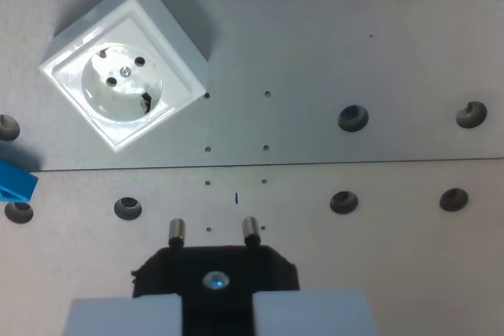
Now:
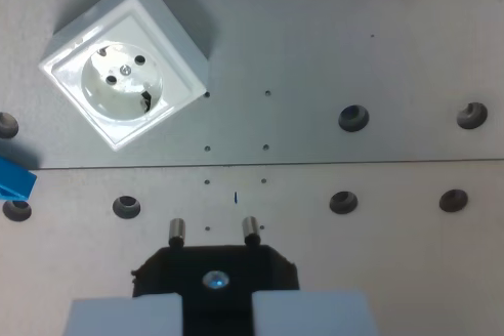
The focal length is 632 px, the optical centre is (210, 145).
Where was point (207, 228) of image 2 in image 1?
[208, 229]
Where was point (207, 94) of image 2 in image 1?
[207, 95]
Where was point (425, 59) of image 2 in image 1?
[424, 59]
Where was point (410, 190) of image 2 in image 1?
[410, 189]
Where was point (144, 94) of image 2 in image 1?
[144, 96]
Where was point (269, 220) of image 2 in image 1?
[270, 221]
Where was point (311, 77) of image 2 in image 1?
[311, 77]
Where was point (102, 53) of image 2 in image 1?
[102, 55]
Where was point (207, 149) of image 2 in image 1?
[207, 149]
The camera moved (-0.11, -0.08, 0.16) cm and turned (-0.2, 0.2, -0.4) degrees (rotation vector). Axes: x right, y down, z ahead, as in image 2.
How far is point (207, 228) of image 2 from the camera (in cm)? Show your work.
In image 1: (208, 229)
Lens distortion: small
Without the rotation = (208, 229) rotated by (0.2, -0.2, 0.4) degrees = (205, 227)
Disparity in x = 205 - 207 = -2 px, too small to triangulate
Depth ≈ 41.3 cm
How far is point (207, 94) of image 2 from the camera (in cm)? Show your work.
In image 1: (207, 95)
Lens distortion: small
Without the rotation = (207, 95) rotated by (0.2, -0.2, 0.4) degrees = (205, 93)
Disparity in x = 205 - 207 = -2 px, too small to triangulate
Depth ≈ 37.1 cm
